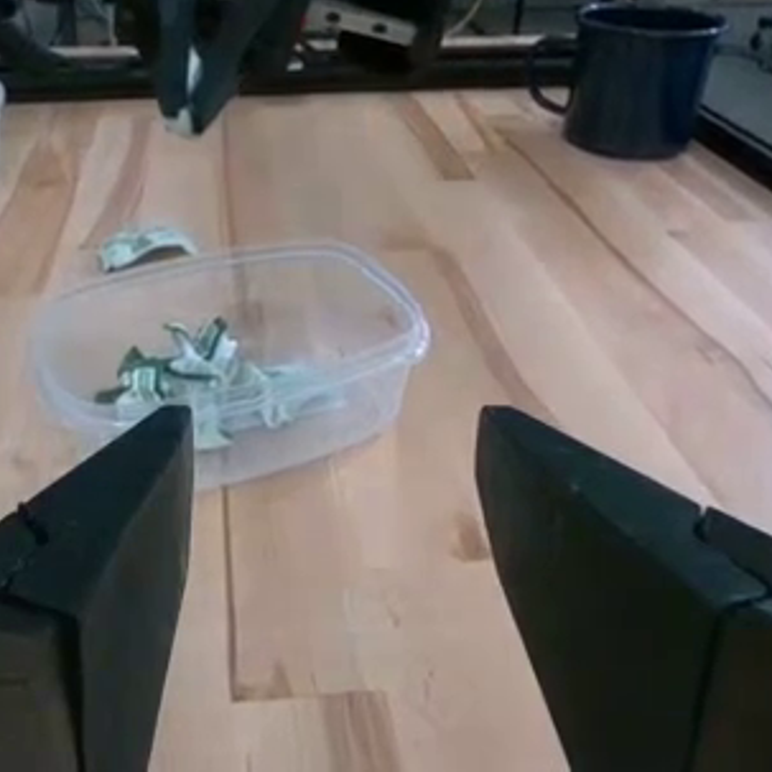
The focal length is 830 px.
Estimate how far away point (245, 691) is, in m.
0.235
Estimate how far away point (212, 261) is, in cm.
39.2
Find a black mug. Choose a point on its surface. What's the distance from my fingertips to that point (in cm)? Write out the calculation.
Where the fingertips would meet: at (358, 449), depth ≈ 10.9 cm
Black mug: at (645, 47), depth ≈ 54.7 cm
Ahead = object depth - fingertip depth = 54.7 - 10.9 = 43.8 cm
Right of the fingertips ≈ 23.4 cm
Down from the fingertips ≈ -19.3 cm
Distance = √(ahead² + right² + down²) = √(43.8² + 23.4² + (-19.3)²) = 53.3 cm
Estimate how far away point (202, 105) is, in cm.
29.0
